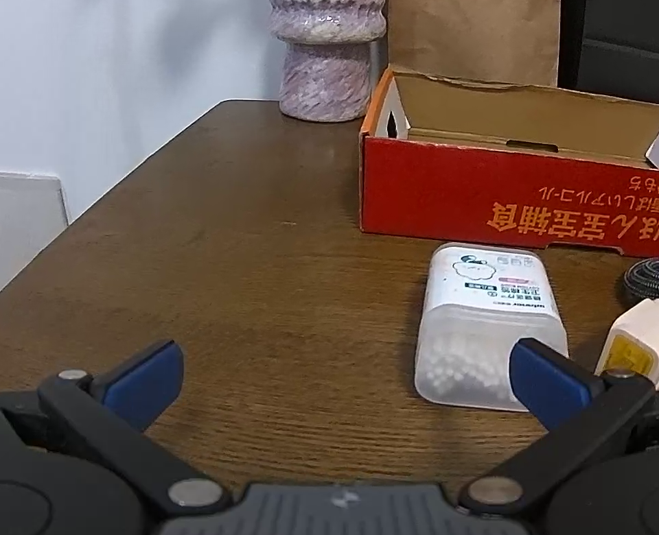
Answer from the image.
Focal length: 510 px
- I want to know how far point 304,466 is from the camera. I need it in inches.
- approximately 7.7 inches
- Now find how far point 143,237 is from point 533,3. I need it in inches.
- approximately 18.7 inches
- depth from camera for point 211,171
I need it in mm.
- approximately 444 millimetres
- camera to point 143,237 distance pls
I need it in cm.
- approximately 34.6 centimetres
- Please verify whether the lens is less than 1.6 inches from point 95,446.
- no
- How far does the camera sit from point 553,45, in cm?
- approximately 50.4 centimetres
